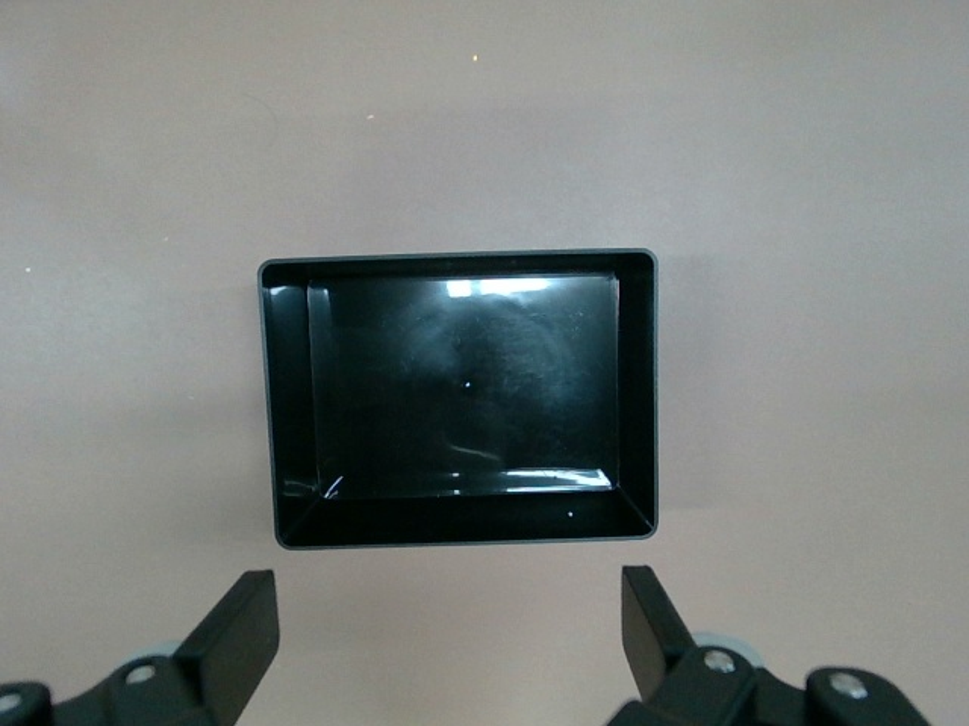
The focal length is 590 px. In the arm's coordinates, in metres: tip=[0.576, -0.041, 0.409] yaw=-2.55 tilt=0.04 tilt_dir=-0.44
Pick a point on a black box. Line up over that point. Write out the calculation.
Black box: pixel (641, 395)
Spot straight below the gripper: (482, 390)
Error right in the image ≈ 0.143 m
Error up in the image ≈ 0.001 m
Image right, in the arm's axes = (cos(yaw), sin(yaw)) = (cos(-2.55), sin(-2.55)) = (-0.830, -0.558)
Image up, in the arm's axes = (-sin(yaw), cos(yaw)) = (0.558, -0.830)
Move = error right × image right + error up × image up = 0.143 × (-0.830, -0.558) + 0.001 × (0.558, -0.830) = (-0.118, -0.081) m
Target = tip + move = (0.576, -0.041) + (-0.118, -0.081) = (0.458, -0.122) m
Length of the move = √((-0.118)² + (-0.081)²) = 0.143 m
Already lined up (within 0.02 m)? 0.143 ≥ 0.02, so no
